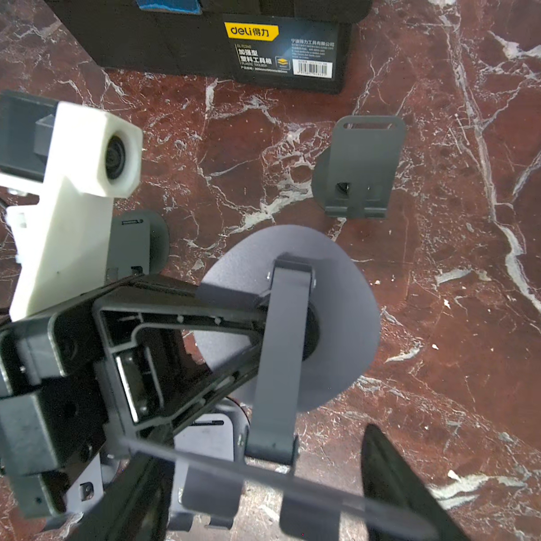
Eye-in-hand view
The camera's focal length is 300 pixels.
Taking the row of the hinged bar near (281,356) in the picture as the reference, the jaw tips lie below it.
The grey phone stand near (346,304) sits 65 mm from the gripper's fingertips.
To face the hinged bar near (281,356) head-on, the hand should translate 5 mm right and 8 mm up.
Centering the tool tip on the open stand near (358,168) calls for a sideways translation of 80 mm right.
